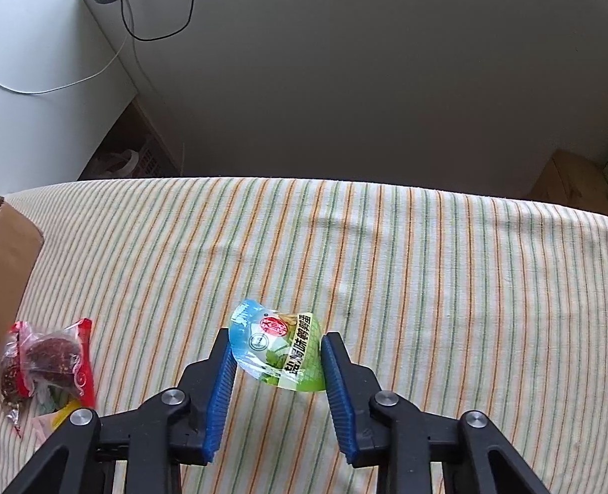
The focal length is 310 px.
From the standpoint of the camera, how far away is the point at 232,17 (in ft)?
1.31

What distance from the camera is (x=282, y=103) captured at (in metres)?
0.56

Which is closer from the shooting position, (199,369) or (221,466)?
(199,369)

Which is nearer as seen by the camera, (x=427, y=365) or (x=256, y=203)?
(x=427, y=365)

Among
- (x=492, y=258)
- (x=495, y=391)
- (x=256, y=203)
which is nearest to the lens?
(x=495, y=391)

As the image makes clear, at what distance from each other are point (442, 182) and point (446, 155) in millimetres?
86

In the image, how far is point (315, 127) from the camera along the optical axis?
59.7cm

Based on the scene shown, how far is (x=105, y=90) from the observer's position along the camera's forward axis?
48.2 cm

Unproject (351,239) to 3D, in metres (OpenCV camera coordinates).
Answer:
(0.027, -0.005, 0.173)

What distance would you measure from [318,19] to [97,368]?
1.727 ft

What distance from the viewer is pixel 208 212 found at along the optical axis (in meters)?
0.20

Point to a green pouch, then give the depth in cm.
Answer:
(278,349), 11.0 cm

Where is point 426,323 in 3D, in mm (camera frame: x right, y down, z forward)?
(63, 38, 145)

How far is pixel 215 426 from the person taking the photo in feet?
0.23

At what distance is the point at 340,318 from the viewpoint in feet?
0.50

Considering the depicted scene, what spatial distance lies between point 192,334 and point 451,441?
141 millimetres

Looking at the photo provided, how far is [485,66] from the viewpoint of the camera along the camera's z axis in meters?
0.39

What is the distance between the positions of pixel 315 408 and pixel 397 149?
581 millimetres
